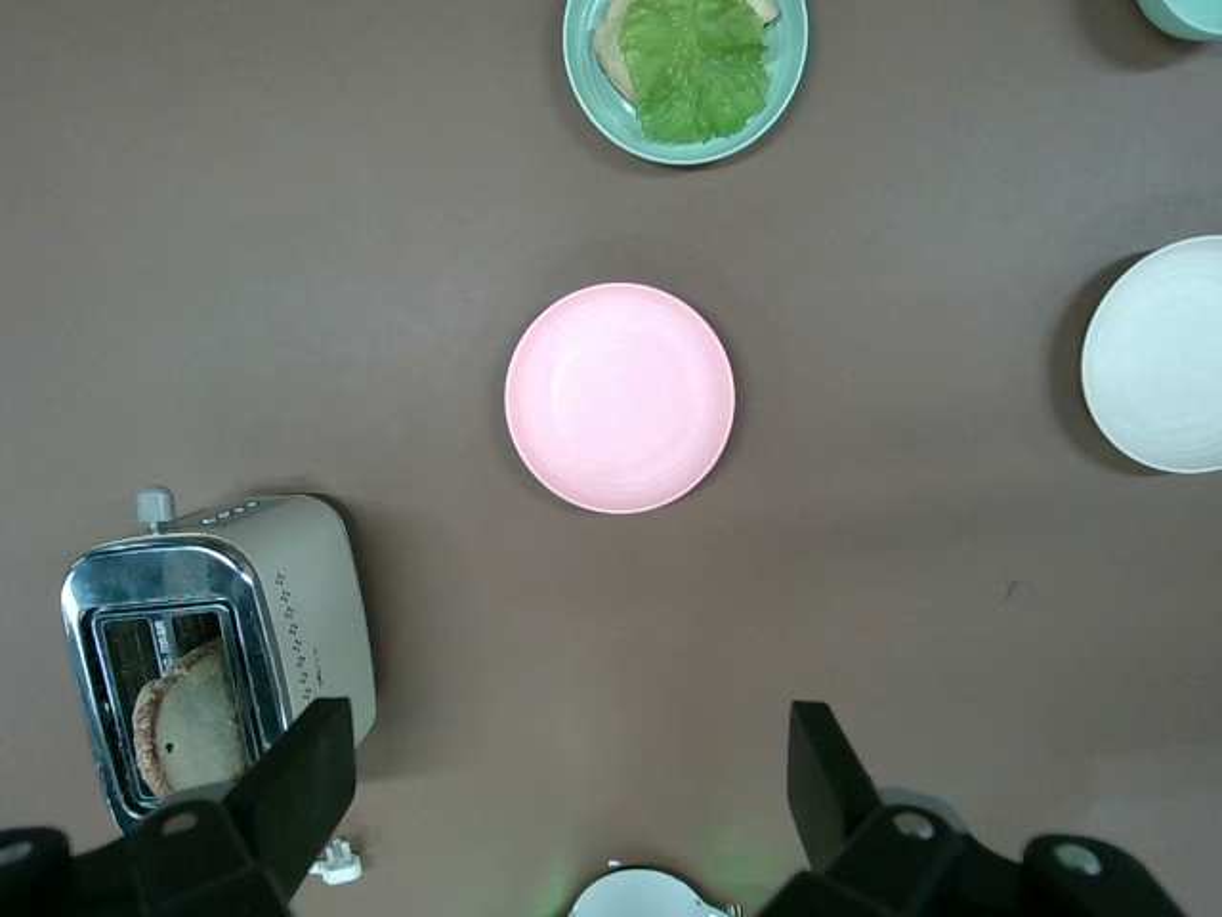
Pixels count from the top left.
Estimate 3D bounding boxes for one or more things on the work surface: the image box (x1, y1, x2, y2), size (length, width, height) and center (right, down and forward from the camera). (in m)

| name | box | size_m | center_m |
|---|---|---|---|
| pink plate | [506, 283, 735, 514] | [0.196, 0.192, 0.016] | [0.008, -0.052, 0.655] |

